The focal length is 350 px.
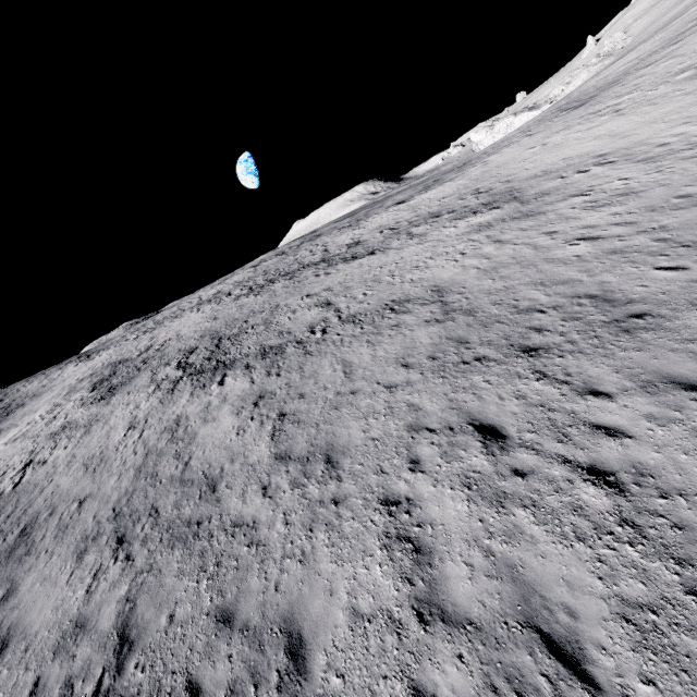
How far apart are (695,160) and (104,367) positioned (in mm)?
51245

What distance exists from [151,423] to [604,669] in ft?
57.8

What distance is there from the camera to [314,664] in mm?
5773

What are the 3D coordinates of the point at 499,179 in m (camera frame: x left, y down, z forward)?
(-11.58, -13.01, 26.77)

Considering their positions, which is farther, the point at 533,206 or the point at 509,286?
the point at 533,206

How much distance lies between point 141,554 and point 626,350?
44.7 feet

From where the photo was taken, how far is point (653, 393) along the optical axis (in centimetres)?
735

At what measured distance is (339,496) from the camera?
27.7 feet

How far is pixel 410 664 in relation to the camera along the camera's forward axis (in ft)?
17.4

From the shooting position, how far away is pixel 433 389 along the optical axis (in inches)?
405

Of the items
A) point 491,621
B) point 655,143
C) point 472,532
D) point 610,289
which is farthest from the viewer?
point 655,143

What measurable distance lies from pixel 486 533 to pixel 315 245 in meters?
45.7

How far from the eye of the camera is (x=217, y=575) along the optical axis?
7.92m

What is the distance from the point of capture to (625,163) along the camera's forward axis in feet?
57.5

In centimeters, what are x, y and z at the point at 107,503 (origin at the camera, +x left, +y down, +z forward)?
(845, 543, 1220)

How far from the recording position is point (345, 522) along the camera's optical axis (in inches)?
306

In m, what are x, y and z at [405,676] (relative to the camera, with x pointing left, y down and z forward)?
(-0.85, 4.89, 5.20)

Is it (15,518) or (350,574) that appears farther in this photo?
(15,518)

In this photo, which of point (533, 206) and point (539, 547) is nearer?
point (539, 547)

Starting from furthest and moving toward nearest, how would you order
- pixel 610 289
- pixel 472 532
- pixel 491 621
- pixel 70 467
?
pixel 70 467, pixel 610 289, pixel 472 532, pixel 491 621

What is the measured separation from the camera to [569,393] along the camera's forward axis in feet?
27.0

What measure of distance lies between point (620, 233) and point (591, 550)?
39.7ft

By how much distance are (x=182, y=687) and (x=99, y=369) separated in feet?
143
